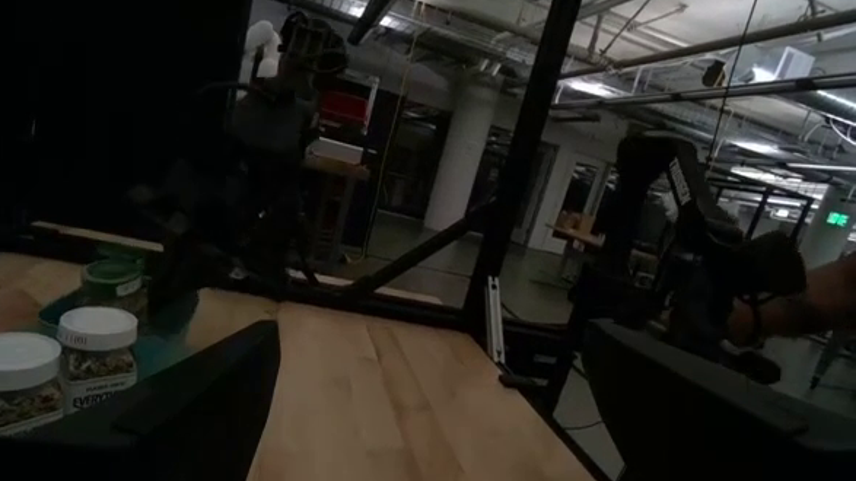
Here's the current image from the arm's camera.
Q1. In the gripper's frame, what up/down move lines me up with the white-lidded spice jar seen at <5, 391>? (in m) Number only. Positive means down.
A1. 0.089

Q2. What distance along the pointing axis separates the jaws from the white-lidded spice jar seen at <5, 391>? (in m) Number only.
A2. 0.106

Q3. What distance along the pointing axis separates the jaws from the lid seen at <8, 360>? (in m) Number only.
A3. 0.116

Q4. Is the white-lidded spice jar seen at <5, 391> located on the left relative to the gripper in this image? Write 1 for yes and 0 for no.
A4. 1

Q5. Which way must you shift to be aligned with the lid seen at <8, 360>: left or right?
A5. left

